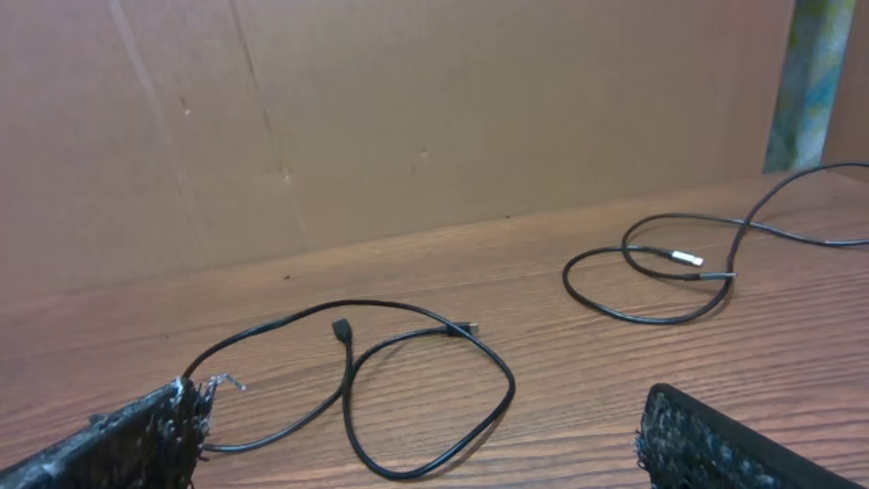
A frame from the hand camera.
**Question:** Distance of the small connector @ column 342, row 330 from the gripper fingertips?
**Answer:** 36.0 centimetres

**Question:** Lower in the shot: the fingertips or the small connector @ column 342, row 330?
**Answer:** the fingertips

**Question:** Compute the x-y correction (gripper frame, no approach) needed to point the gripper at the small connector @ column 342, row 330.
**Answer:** left 8.9 centimetres; down 19.2 centimetres

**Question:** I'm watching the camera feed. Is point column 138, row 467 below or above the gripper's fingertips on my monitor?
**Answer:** below

